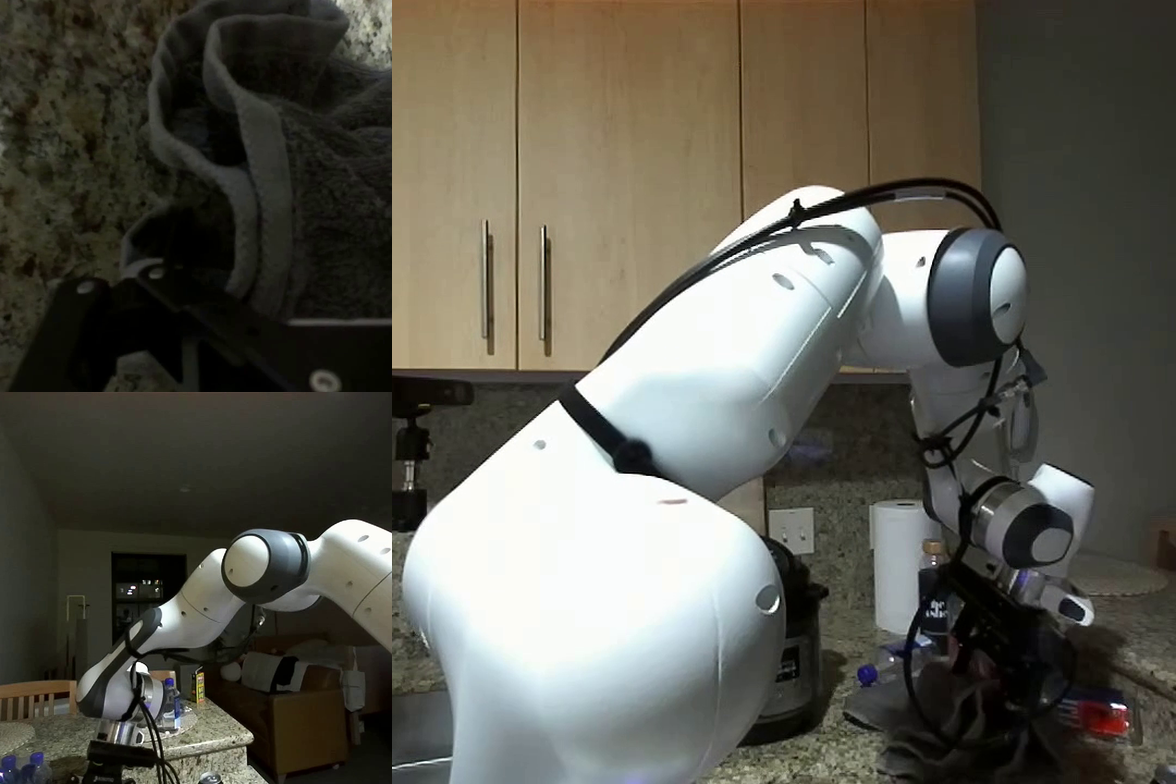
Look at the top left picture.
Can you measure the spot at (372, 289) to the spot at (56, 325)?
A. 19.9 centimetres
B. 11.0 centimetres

B

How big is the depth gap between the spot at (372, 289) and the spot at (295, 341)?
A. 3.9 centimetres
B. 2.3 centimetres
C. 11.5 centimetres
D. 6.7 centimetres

D

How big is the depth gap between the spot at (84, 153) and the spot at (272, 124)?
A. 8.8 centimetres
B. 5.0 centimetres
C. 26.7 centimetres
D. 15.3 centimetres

A

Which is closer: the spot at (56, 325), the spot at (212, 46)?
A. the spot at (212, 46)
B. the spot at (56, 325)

B

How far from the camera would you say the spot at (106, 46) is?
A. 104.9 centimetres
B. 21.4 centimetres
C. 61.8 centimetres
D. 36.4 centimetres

B

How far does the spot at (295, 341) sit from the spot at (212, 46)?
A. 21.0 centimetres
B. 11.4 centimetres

B

